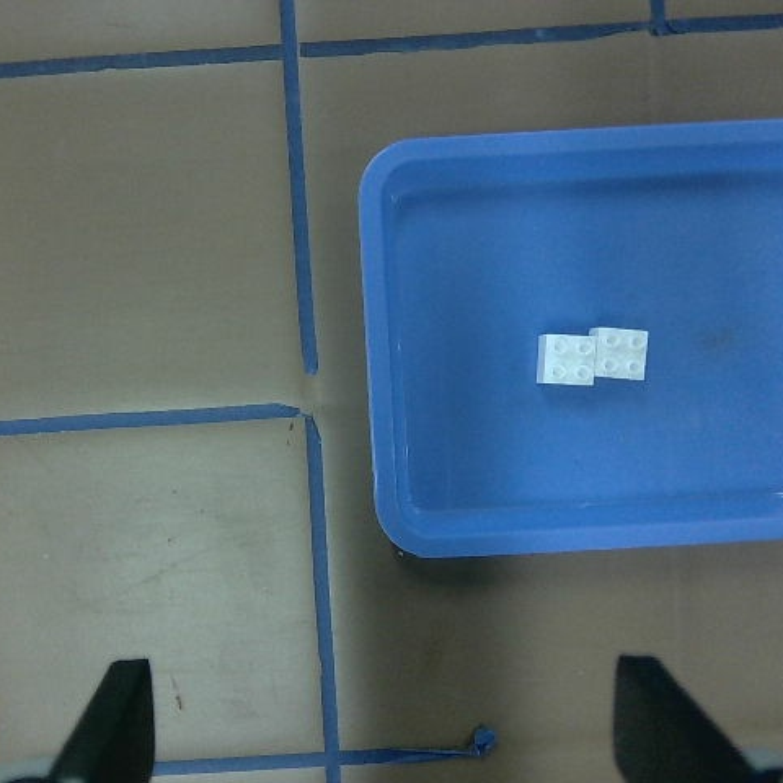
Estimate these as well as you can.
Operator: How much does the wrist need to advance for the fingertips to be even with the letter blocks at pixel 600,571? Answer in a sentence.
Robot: I don't see any letter blocks in this image.
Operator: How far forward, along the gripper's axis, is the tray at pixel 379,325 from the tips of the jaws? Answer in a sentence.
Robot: Along where the gripper points, the separation between its tips and the tray at pixel 379,325 is 32.9cm.
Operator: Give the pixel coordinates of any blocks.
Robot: 594,358
